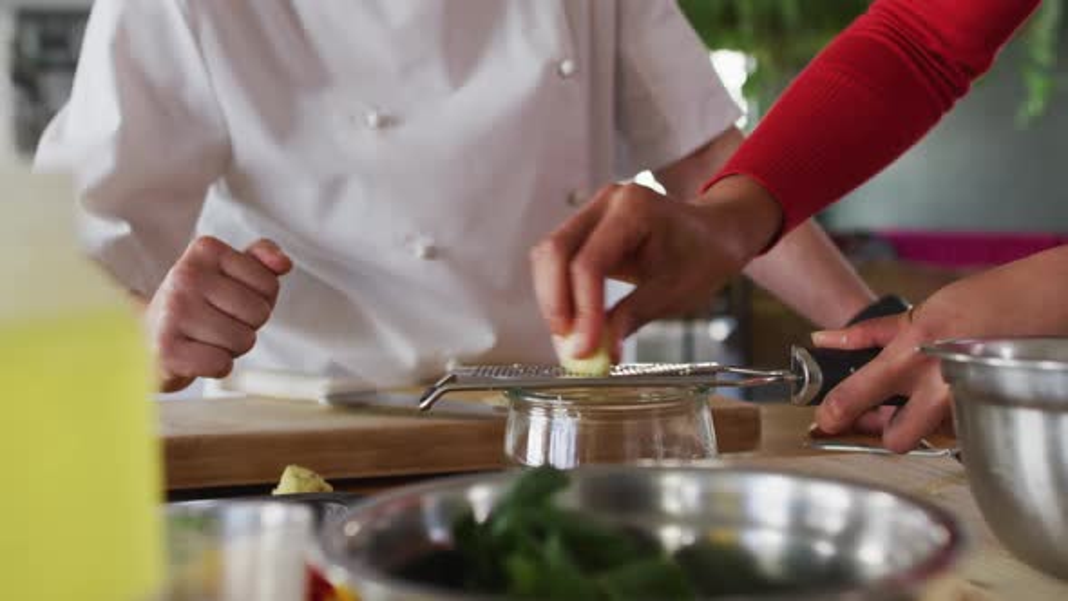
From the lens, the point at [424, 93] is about 161 cm away.
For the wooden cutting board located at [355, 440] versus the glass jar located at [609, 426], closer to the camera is the glass jar.
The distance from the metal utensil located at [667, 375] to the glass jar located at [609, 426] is 11 cm.
